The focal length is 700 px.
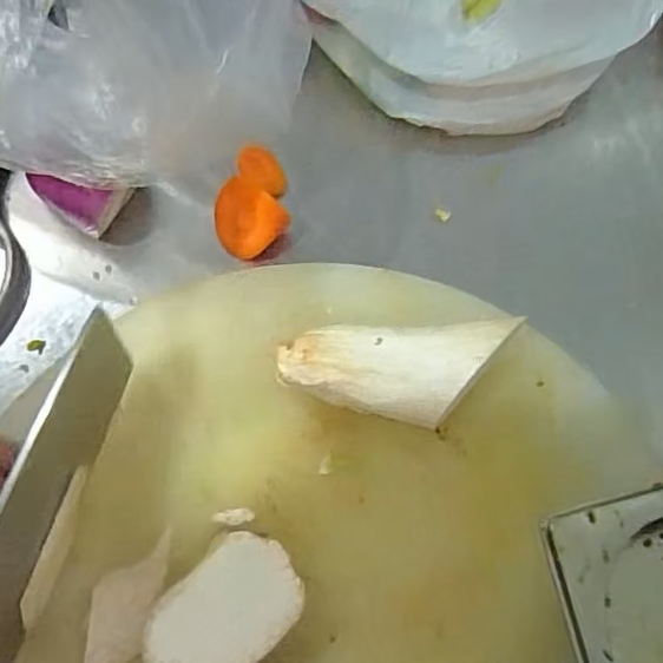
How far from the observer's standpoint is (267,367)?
40.1 centimetres

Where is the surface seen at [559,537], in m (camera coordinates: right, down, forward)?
(0.099, 0.089, 0.301)

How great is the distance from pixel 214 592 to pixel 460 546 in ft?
0.423

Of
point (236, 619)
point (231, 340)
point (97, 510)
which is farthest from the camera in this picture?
point (231, 340)

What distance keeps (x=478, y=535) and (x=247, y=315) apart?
0.582 ft

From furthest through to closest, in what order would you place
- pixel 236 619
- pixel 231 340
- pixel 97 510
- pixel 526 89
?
pixel 526 89, pixel 231 340, pixel 97 510, pixel 236 619

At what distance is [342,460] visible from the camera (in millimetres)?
385

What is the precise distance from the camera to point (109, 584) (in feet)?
1.155

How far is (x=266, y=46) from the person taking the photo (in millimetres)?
387

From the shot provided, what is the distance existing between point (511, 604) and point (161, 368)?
226 millimetres

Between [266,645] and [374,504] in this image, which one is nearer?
[266,645]

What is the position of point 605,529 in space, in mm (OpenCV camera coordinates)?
(121, 87, 306)

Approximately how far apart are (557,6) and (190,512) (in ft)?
1.283

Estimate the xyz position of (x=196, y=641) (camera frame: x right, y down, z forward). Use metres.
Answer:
(-0.064, 0.146, 0.329)

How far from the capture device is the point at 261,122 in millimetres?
398

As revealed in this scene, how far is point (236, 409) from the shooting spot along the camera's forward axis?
0.394 metres

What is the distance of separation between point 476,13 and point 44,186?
30.2cm

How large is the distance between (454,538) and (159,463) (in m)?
0.164

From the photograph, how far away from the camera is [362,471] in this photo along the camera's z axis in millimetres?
382

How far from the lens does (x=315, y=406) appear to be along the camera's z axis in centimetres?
39.4

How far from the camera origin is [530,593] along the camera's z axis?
354mm

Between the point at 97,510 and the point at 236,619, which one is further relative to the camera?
the point at 97,510

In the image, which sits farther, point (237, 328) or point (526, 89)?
point (526, 89)
